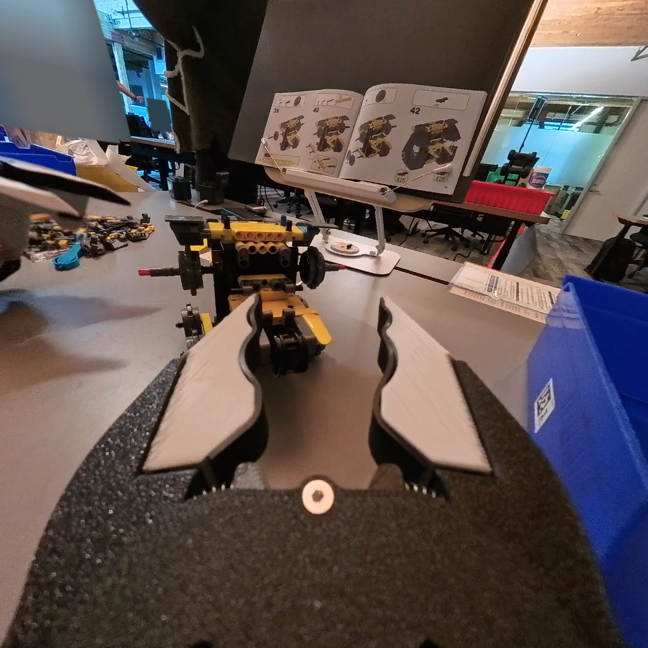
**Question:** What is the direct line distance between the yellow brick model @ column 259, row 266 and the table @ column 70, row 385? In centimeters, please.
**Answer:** 17.5 cm

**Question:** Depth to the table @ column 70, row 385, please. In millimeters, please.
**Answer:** 214 mm

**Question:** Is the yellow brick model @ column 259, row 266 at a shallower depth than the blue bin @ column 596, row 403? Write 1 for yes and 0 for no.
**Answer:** 0

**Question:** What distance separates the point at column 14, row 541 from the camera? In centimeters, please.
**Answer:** 13.4 cm

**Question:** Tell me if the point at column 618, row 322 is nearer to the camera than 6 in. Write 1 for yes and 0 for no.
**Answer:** 0

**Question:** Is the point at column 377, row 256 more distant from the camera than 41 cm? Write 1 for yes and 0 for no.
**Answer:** 1

